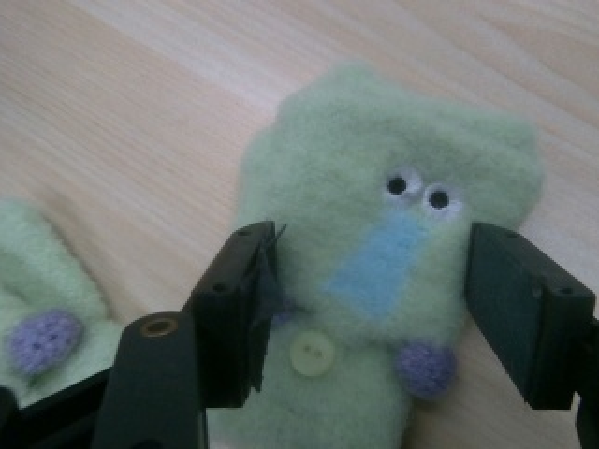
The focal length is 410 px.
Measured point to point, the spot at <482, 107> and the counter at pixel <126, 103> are 12.2 centimeters apart.
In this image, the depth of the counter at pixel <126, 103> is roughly 15.1 centimeters.
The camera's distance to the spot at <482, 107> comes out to 12.3 centimeters.
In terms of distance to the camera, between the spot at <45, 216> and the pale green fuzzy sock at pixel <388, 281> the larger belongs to the spot at <45, 216>.
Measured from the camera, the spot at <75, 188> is 14.8 centimeters away.
